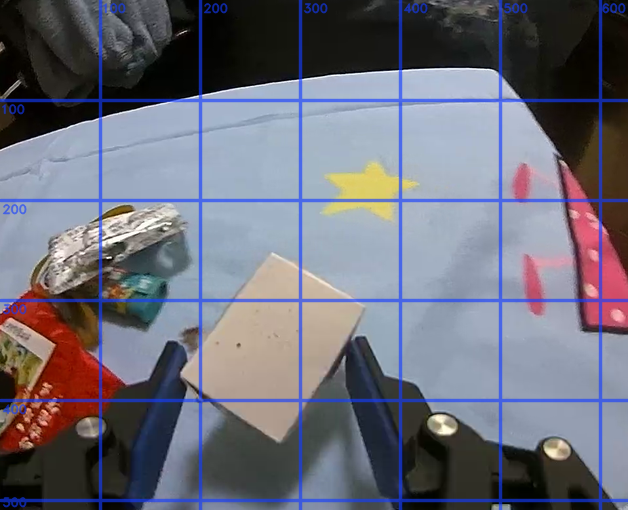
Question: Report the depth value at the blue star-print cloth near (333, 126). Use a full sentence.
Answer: The camera is separated from the blue star-print cloth near (333, 126) by 0.259m.

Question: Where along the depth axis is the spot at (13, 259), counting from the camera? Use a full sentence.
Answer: The estimated depth of the spot at (13, 259) from the camera is 0.223m.

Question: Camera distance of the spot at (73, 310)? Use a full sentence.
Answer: Looking through the camera, the spot at (73, 310) is about 0.177m away.

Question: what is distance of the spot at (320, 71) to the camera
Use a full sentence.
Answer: The spot at (320, 71) sits 0.634m from the camera.

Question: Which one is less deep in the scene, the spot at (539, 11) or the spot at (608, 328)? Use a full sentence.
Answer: Of the spot at (608, 328) and the spot at (539, 11), the one nearer the lens is the spot at (608, 328).

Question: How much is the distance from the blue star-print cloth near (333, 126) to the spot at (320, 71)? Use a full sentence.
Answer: From the blue star-print cloth near (333, 126) to the spot at (320, 71) it is 0.436m.

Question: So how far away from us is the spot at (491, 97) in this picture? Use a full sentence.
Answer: The distance from the camera to the spot at (491, 97) is 0.261m.

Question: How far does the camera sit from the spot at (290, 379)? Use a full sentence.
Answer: Seen from the camera, the spot at (290, 379) lies at a depth of 0.105m.

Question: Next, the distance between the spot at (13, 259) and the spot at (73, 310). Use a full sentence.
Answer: The vector from the spot at (13, 259) to the spot at (73, 310) has a length of 0.100m.

